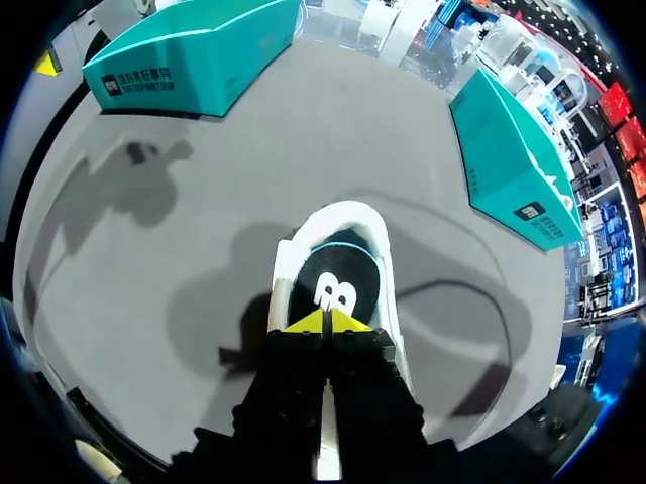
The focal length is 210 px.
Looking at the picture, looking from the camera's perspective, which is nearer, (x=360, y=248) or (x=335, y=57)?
(x=360, y=248)

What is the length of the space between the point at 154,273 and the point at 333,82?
403 millimetres

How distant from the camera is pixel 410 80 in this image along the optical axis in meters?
0.388

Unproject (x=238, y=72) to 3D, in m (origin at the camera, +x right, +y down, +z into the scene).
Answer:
(-0.127, -0.229, 0.222)

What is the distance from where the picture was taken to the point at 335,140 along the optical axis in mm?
274

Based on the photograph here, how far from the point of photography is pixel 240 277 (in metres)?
0.199

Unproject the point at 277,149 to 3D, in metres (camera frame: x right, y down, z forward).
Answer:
(-0.064, -0.105, 0.251)

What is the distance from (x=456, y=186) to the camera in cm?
30.4

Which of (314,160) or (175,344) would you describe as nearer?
(175,344)

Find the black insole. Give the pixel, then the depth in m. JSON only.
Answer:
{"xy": [338, 283], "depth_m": 0.136}

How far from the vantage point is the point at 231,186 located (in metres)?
0.225

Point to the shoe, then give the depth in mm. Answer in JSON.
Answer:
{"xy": [379, 237], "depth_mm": 123}

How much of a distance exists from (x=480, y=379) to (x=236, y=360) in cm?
35.5

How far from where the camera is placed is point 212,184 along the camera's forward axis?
0.723 ft

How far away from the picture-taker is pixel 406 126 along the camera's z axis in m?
0.320

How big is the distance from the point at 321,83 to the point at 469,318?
44.9cm

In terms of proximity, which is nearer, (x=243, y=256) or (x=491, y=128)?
(x=243, y=256)

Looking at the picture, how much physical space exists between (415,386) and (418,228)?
20.6cm

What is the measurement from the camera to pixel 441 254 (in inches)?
10.14

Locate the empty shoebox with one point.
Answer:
(193,55)
